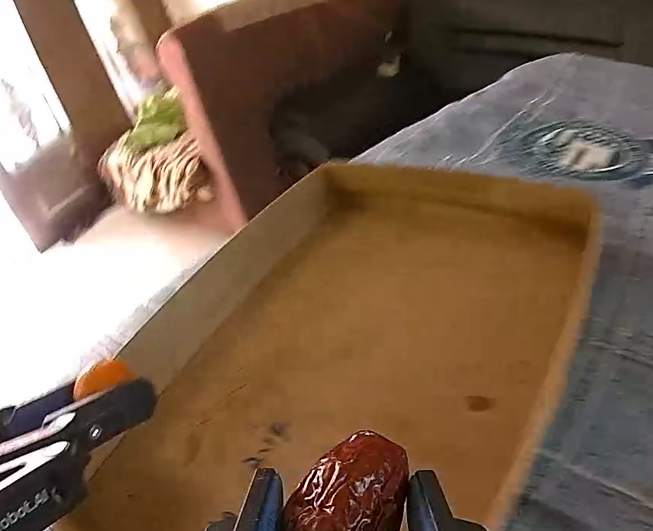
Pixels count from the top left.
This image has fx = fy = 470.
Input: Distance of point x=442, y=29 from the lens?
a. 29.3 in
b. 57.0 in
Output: b
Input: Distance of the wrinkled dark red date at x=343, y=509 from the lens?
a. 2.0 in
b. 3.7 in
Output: b
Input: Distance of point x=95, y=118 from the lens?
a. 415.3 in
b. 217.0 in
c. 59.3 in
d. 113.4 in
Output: d
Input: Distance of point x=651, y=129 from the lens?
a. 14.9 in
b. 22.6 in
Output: a
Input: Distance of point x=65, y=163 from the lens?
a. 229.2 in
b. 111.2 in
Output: b
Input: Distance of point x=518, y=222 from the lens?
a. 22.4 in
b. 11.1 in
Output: b
